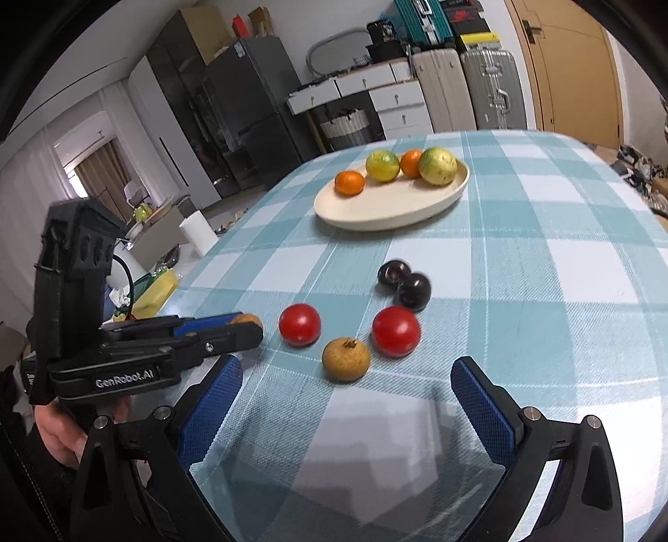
The depth of the spot at column 319, row 138 is 185.8 cm.
Comparing the spot at column 220, row 300 and the spot at column 390, row 184, the more distant object is the spot at column 390, row 184.
As the crow flies, the spot at column 400, row 122 to the spot at column 340, row 333 is 178.1 cm.
